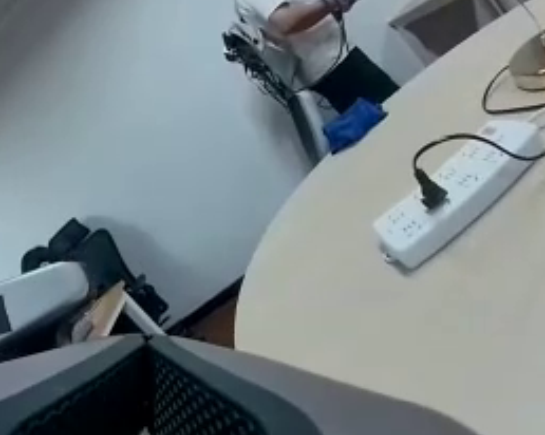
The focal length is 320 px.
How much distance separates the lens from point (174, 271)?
6.849 ft

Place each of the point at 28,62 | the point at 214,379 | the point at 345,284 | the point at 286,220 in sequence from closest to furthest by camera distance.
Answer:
the point at 214,379 < the point at 345,284 < the point at 286,220 < the point at 28,62

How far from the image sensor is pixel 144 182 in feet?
6.202

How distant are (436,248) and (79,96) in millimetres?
2049

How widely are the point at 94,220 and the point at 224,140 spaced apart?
1.028 meters

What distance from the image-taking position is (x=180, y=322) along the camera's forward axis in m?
2.183

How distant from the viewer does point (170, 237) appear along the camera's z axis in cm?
201.9

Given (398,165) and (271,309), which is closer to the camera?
(271,309)

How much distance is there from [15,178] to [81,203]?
0.542 m

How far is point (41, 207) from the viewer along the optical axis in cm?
179.0

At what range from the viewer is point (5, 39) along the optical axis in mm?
1420

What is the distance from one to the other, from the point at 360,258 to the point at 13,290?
0.406 metres

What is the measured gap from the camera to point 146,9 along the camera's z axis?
1.609m

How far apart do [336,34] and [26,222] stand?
2262 mm

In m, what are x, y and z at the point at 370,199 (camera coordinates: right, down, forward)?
(0.161, -0.028, 0.546)

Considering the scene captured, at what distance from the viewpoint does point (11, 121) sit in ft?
5.208

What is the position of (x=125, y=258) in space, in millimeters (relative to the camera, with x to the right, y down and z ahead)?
(-974, 298, 1998)

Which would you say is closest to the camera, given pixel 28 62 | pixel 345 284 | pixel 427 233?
pixel 427 233

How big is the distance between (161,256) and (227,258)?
44.1 centimetres

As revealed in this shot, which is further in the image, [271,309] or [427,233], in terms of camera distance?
[271,309]

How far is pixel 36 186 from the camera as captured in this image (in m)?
1.746

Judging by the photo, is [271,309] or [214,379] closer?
[214,379]

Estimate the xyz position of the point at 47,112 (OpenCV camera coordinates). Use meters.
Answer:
(-1.418, -0.689, 1.636)
